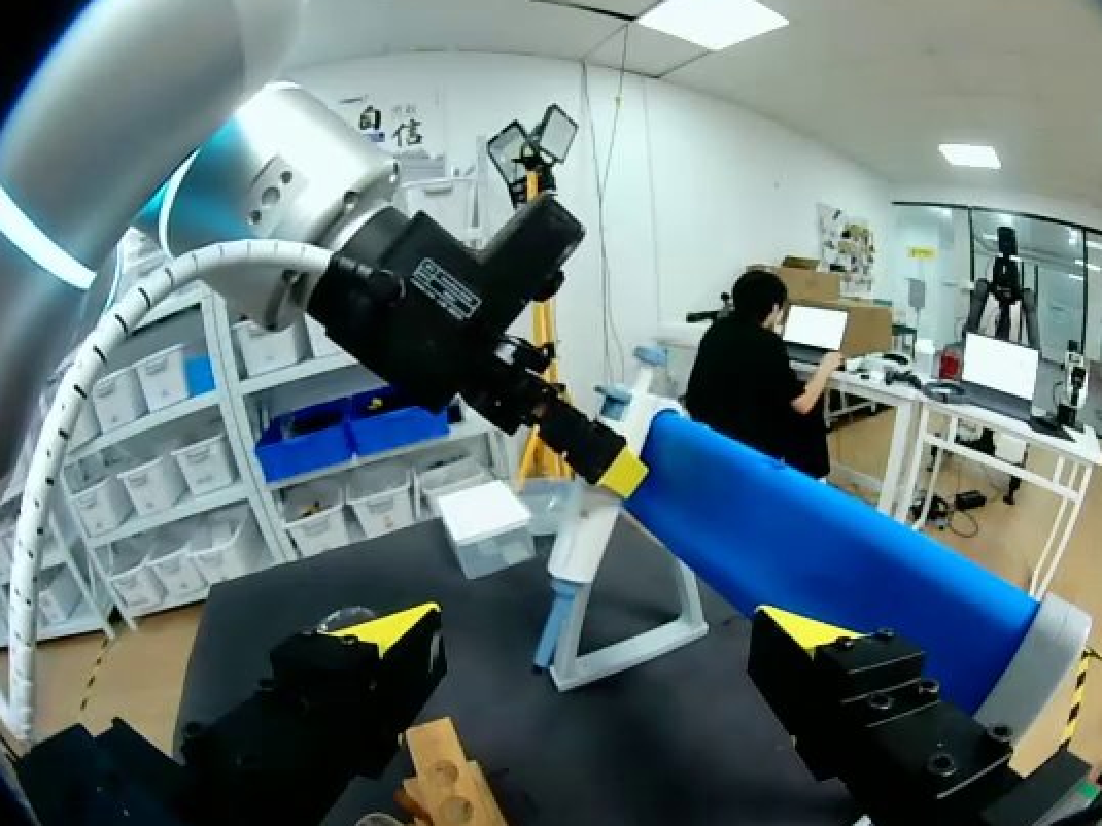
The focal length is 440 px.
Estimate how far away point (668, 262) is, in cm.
267.6
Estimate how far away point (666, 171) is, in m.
2.444
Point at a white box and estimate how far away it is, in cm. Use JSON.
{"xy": [489, 522], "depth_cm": 53.7}
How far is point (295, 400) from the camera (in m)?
1.827
